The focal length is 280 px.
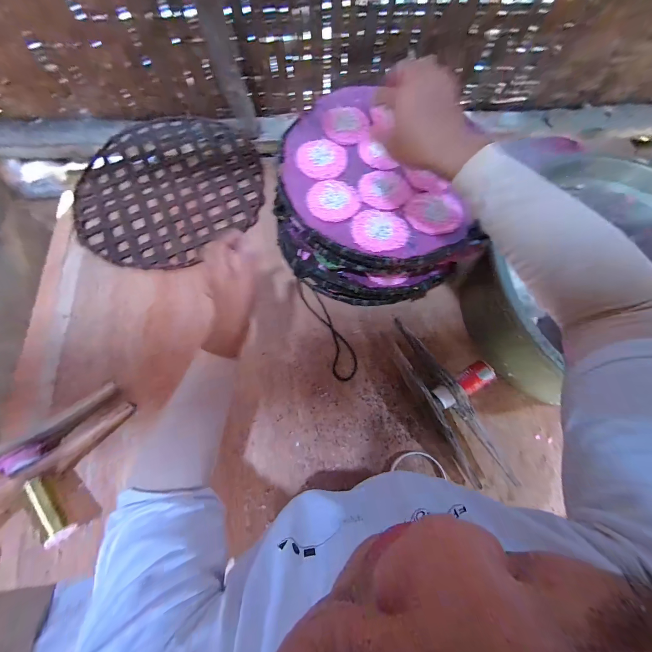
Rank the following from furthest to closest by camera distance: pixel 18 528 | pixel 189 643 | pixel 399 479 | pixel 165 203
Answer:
pixel 165 203 → pixel 18 528 → pixel 399 479 → pixel 189 643

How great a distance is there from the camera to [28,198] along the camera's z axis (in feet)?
2.532

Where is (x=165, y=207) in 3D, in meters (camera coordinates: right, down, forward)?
(-0.329, -0.243, 0.577)

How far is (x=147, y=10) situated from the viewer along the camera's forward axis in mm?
540

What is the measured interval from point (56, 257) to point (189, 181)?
0.290 m

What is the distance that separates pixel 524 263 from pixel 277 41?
0.704m

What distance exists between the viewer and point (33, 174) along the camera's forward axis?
0.784 m

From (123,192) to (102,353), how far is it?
1.170ft

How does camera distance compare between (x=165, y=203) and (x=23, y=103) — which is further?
(x=23, y=103)

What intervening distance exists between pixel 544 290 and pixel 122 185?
772 millimetres

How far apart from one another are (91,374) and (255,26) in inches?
29.16

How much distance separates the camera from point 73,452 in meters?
0.403

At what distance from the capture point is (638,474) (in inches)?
6.42

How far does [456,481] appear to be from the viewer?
43.3cm

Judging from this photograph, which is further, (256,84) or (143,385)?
(256,84)

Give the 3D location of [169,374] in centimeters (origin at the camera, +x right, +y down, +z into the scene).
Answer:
(-27.6, 8.5, 49.6)

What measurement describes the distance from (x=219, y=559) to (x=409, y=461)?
0.291 meters

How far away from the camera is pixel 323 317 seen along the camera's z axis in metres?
0.506

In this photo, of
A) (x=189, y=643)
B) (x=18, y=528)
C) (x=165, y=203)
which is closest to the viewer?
(x=189, y=643)

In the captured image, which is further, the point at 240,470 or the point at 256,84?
the point at 256,84

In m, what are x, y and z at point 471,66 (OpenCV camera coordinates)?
(0.331, -0.590, 0.638)

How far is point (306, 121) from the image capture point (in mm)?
498

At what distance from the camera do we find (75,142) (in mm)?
677
